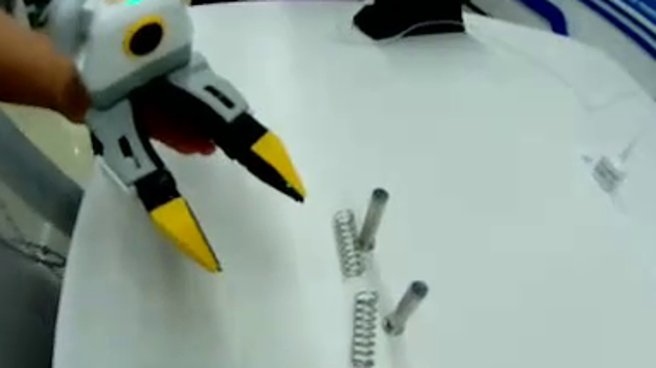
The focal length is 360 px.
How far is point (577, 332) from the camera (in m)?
0.24
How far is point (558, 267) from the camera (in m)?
0.28
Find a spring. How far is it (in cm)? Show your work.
Location: (350, 253)
Edges: (341, 210), (355, 276)
Size in pixels = √((355 - 341)² + (276 - 210)²) = 67 px
True size ≈ 5.4 cm
Distance from the camera = focal length · true size / size in pixels = 360 · 5.4 / 67 = 29.0 cm
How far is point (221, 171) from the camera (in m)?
0.32
